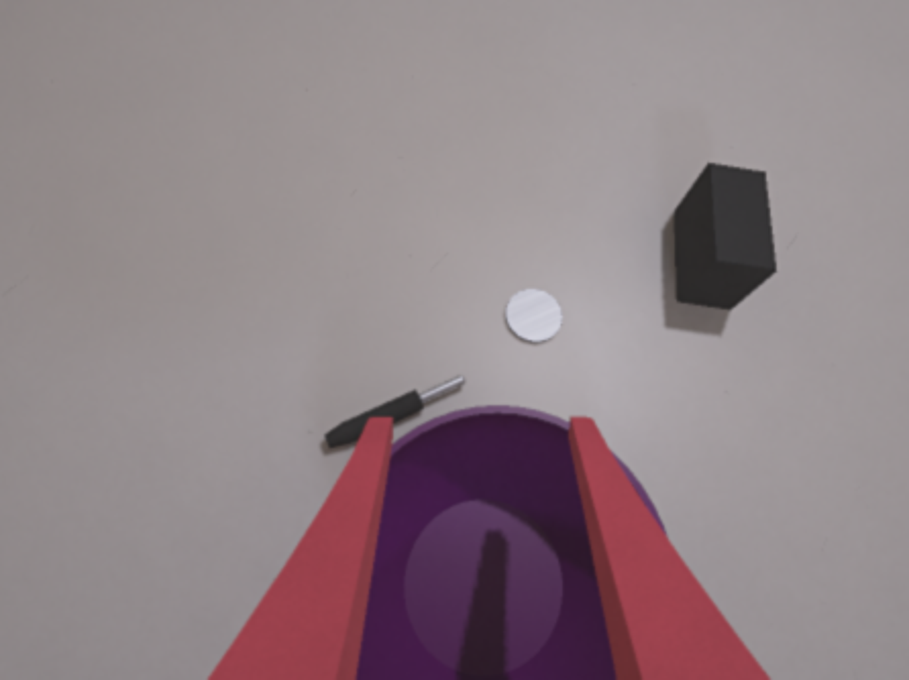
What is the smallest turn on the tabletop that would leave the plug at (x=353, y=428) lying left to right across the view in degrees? approx. 26 deg
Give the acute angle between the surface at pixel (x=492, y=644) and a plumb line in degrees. approx. 90 deg
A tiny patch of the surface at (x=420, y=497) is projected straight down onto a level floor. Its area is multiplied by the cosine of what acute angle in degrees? approx. 60 deg
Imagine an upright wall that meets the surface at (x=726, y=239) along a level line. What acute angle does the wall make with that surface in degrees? approx. 89 deg
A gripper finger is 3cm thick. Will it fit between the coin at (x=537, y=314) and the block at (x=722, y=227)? yes
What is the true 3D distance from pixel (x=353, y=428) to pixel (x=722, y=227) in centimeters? approx. 15cm
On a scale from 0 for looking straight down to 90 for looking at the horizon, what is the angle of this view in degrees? approx. 21 deg
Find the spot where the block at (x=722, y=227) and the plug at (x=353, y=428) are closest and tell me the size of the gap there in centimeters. approx. 10cm
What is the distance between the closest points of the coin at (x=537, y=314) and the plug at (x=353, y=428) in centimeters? approx. 3cm
